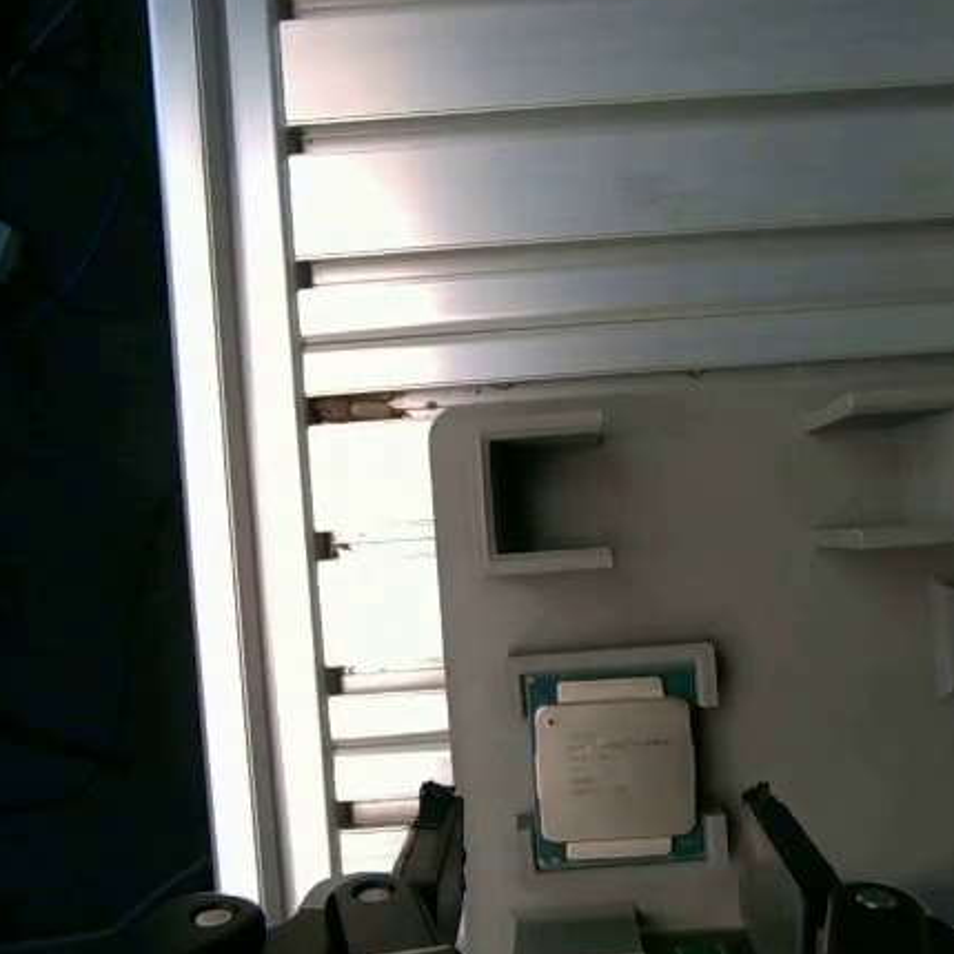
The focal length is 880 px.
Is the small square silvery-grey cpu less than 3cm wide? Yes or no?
no
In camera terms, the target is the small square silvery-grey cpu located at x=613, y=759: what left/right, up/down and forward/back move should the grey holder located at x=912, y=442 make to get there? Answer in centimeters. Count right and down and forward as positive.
(-8.4, +8.6, -0.6)
